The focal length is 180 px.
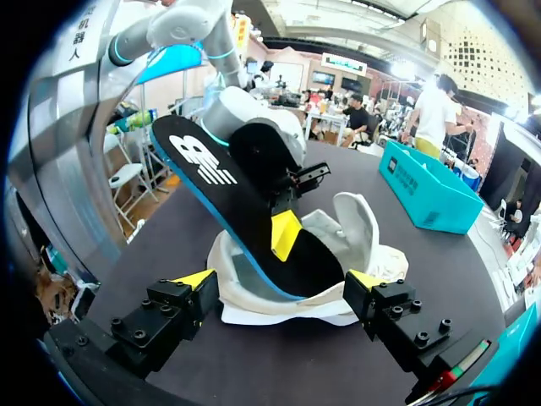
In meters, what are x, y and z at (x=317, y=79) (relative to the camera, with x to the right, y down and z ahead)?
(1.189, -4.340, 4.824)

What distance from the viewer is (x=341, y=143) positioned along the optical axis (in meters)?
2.52

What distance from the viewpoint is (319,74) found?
471.4 centimetres

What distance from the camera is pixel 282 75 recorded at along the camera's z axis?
16.031ft

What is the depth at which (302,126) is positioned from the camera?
2.45 metres

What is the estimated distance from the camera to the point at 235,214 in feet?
0.39

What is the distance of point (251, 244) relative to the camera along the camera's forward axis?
120 millimetres

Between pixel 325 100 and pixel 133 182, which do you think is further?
pixel 325 100

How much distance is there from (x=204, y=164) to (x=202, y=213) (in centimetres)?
26.0

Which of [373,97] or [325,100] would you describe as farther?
[373,97]

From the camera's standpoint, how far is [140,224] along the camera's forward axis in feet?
2.47

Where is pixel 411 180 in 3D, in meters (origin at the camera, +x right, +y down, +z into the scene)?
(0.384, -0.082, 0.427)

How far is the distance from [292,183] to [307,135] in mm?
2529

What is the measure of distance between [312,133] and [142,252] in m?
3.04

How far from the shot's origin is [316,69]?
182.28 inches

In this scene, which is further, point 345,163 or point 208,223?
point 345,163

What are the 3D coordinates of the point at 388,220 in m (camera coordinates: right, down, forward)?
(0.269, 0.031, 0.396)

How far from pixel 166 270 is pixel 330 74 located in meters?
6.62

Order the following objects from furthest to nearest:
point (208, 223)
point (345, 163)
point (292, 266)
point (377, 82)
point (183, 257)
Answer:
point (377, 82) → point (345, 163) → point (208, 223) → point (183, 257) → point (292, 266)

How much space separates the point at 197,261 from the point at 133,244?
15.0cm

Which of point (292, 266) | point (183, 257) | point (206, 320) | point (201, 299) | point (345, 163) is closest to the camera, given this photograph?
point (201, 299)

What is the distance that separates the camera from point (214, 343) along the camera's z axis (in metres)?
0.16

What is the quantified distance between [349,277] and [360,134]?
3.07m
